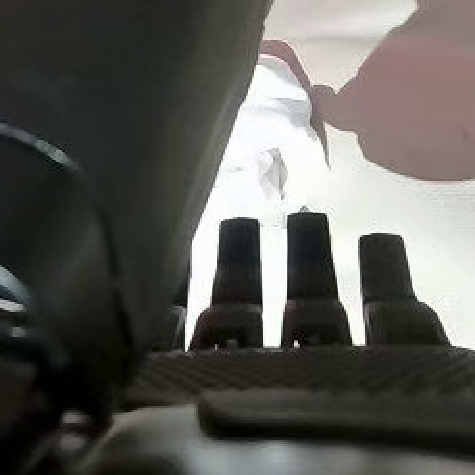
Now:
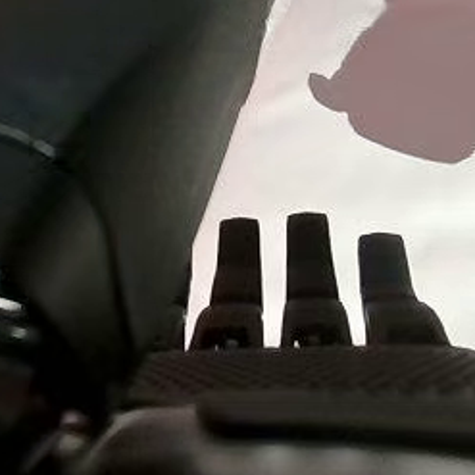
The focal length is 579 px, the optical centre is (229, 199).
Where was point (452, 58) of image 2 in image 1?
[363, 98]
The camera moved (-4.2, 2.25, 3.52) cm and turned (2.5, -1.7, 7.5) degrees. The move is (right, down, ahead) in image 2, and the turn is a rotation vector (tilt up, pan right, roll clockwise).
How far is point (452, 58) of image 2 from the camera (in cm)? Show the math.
In image 1: (363, 98)
Lens distortion: small
Without the rotation = (363, 98) rotated by (-2.5, 1.7, -7.5) degrees = (367, 105)
Disparity in x = 367 - 452 = -85 px
Pixels from centre = 367 - 229 = 138 px
Depth = (focal length × move right - pixels from centre × move ahead) / disparity = (579 × (-4.2) - 138 × 3.52) / (-85) = (-2431.8 - 485.76) / (-85) = -2917.56 / (-85) = 34.3 cm
